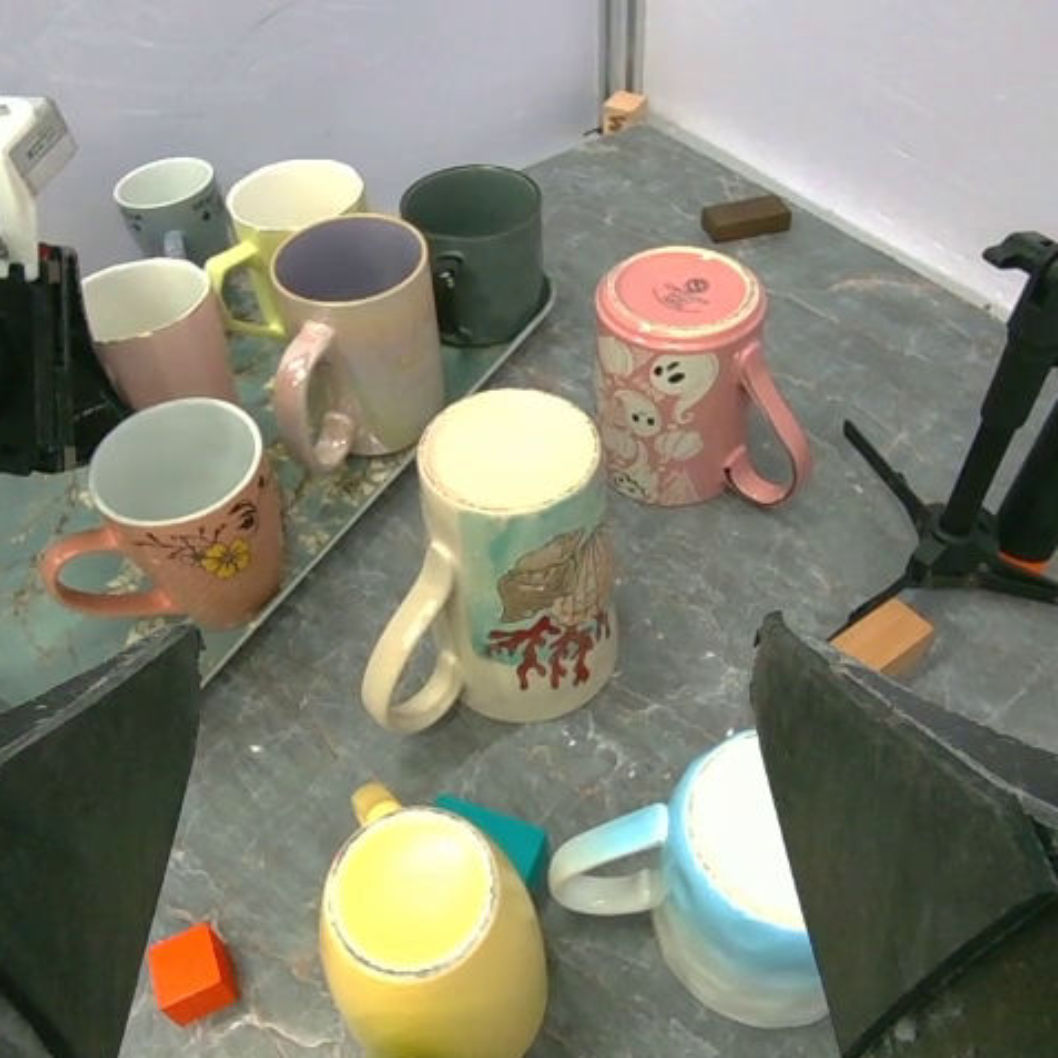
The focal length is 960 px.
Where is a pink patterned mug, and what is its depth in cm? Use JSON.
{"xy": [682, 344], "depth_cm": 46.0}
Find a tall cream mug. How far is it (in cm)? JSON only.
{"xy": [515, 555], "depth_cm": 37.7}
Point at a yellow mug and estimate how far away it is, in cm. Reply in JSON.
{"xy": [438, 932], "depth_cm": 29.7}
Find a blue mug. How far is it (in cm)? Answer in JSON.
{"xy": [715, 899], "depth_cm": 31.3}
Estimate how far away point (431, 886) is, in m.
0.31
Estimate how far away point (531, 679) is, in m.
0.43
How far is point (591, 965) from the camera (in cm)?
38.4
